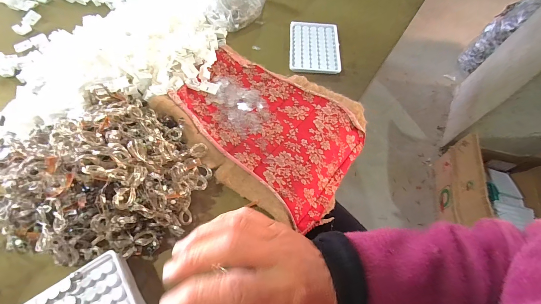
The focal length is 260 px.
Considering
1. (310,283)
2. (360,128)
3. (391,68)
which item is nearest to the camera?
(310,283)

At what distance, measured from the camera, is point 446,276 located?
0.772 ft

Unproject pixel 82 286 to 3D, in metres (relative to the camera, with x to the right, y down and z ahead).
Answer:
(-0.203, 0.146, 0.277)

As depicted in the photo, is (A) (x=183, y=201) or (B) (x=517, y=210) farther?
(B) (x=517, y=210)

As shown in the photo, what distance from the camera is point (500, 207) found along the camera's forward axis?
3.088 ft

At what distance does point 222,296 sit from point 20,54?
0.604 m

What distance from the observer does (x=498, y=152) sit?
3.656 feet

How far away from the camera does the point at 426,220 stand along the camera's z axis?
1.080 meters

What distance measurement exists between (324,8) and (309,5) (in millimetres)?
34

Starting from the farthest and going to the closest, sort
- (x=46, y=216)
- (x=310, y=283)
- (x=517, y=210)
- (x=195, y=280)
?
(x=517, y=210) → (x=46, y=216) → (x=310, y=283) → (x=195, y=280)

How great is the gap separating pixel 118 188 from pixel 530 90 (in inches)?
52.40

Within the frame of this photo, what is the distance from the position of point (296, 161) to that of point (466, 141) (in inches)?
34.87

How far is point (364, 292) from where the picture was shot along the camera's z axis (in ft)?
0.726

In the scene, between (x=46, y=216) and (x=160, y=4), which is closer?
(x=46, y=216)

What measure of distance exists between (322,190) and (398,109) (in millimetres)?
1166

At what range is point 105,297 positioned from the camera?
273 mm

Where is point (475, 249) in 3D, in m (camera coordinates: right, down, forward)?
(0.202, 0.096, 0.253)

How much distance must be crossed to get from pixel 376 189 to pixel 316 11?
82.3 cm

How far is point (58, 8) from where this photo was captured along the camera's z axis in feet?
1.809

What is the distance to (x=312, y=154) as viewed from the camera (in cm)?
39.4

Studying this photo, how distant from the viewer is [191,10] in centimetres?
50.0

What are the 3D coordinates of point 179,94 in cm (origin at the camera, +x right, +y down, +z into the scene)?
(-14.8, -9.3, 41.5)

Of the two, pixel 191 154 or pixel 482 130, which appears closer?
pixel 191 154
